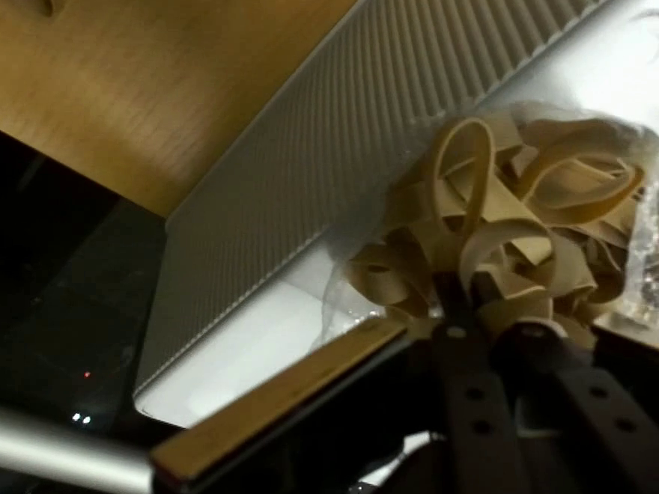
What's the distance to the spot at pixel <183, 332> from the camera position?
0.326 m
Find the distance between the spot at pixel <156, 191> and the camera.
0.435 m
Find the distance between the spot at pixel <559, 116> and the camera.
0.182 m
